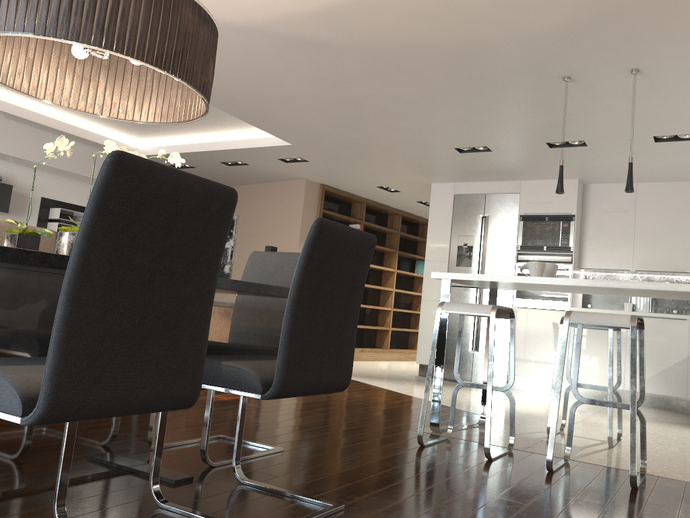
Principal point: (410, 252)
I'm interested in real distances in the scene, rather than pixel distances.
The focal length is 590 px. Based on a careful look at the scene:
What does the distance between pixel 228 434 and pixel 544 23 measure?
9.64 feet

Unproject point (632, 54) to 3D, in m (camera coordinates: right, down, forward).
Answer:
(1.43, -1.28, 3.81)

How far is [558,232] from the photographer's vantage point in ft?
22.8

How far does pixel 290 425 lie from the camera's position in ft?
11.4

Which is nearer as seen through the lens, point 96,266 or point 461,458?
point 96,266

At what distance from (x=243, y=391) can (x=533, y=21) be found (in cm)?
278

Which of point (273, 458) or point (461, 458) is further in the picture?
point (461, 458)

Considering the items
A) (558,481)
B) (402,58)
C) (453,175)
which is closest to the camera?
(558,481)

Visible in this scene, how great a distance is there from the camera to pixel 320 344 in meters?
1.92

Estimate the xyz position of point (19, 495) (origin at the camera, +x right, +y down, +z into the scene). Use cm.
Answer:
(-126, 78, 191)

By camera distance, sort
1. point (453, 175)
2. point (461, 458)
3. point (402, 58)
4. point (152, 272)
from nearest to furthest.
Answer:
1. point (152, 272)
2. point (461, 458)
3. point (402, 58)
4. point (453, 175)

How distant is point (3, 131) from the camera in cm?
655

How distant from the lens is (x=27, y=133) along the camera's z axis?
6.79 metres

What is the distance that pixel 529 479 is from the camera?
8.94ft

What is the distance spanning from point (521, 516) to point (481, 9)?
8.86 feet

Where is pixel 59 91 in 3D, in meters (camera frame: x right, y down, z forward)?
(-1.35, -0.62, 2.28)

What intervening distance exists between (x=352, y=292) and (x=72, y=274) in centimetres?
99

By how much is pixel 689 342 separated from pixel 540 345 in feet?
5.13

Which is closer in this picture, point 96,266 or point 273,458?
point 96,266

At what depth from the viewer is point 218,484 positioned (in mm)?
2219

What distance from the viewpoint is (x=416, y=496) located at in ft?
7.54

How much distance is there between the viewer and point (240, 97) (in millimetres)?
5265

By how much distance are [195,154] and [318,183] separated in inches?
67.7
